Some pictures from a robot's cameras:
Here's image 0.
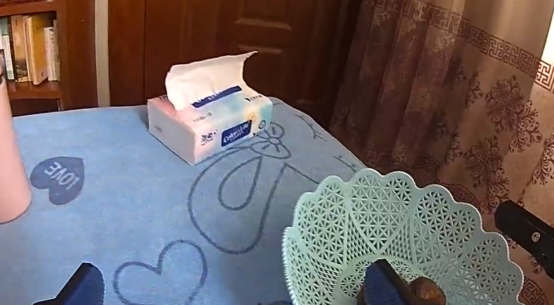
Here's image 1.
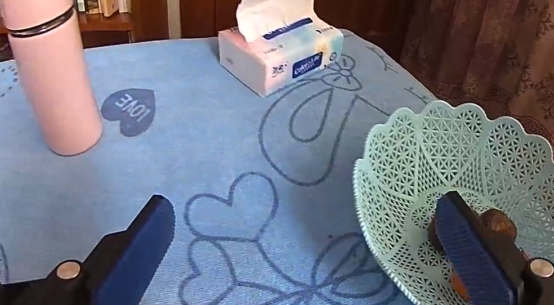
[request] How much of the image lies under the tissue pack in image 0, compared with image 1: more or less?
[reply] Less.
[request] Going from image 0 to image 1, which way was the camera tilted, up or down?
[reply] Down.
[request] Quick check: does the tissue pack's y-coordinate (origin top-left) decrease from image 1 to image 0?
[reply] No.
